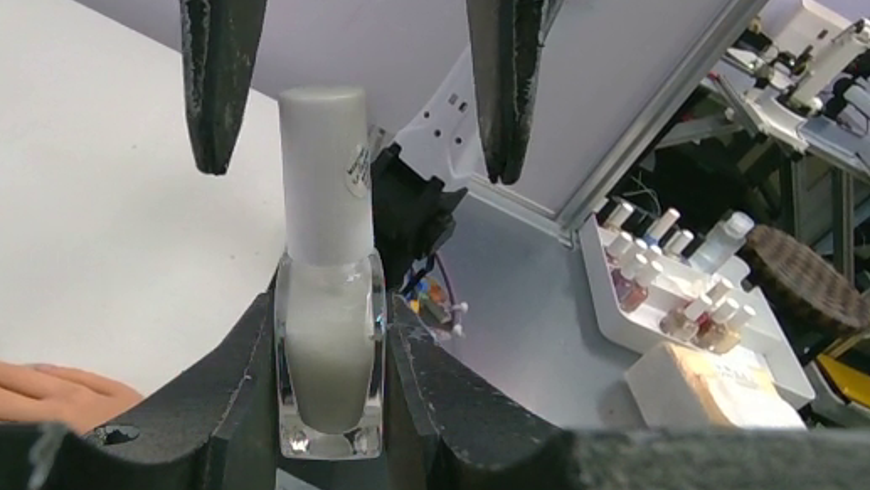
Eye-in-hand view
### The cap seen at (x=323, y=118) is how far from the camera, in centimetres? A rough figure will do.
11 centimetres

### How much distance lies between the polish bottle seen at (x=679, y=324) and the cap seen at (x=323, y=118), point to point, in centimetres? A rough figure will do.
80 centimetres

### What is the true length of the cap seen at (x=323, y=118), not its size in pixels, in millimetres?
32 millimetres

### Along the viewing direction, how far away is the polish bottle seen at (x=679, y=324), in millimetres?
782 millimetres

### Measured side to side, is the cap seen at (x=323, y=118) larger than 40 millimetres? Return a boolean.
false

